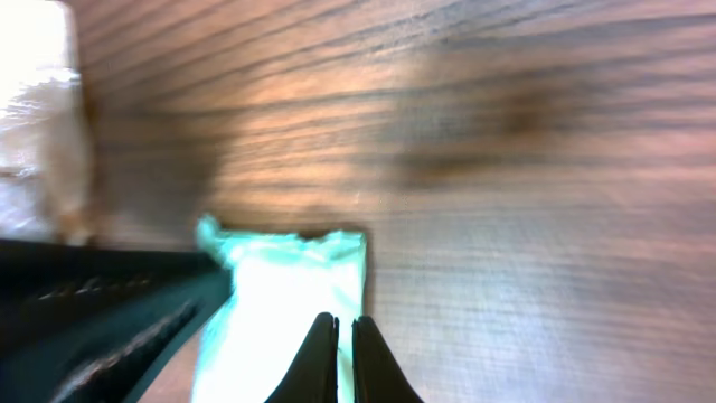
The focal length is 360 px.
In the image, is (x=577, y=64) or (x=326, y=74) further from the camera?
(x=326, y=74)

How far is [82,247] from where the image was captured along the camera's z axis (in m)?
0.124

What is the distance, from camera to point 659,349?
11.6cm

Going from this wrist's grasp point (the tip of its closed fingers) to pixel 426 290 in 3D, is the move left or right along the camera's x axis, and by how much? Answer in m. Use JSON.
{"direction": "right", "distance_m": 0.028}

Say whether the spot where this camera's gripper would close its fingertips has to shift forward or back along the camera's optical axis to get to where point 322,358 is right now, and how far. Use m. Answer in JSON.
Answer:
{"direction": "back", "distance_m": 0.026}

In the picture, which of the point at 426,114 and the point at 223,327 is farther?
the point at 223,327

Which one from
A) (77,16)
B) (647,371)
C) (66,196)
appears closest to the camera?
(647,371)

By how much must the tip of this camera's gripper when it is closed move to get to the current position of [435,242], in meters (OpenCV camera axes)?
(0.029, -0.020, 0.036)

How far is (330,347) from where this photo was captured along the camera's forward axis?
7.4 centimetres

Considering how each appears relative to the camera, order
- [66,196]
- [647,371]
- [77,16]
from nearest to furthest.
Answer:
[647,371], [77,16], [66,196]

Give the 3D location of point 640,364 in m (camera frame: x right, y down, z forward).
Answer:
(0.095, 0.055, 0.120)

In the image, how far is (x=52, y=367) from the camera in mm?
92

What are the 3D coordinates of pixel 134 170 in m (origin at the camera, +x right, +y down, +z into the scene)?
(-0.103, -0.014, 0.169)

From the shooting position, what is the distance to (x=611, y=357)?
0.402 feet

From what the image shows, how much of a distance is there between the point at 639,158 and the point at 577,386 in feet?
0.276

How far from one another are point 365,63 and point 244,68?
4.7 cm

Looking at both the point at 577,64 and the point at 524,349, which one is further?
the point at 524,349

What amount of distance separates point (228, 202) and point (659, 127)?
151 millimetres

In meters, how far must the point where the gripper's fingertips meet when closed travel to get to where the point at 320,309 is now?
0.061

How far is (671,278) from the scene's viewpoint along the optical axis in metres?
0.109

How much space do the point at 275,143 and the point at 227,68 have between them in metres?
0.033

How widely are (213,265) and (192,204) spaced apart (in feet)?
0.107

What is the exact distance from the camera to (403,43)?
0.113m

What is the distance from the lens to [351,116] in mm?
126

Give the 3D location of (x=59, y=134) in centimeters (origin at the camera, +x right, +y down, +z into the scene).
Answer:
(-14.0, -3.1, 17.1)

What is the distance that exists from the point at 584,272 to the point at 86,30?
0.214 meters

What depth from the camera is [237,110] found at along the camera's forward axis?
14.0 centimetres
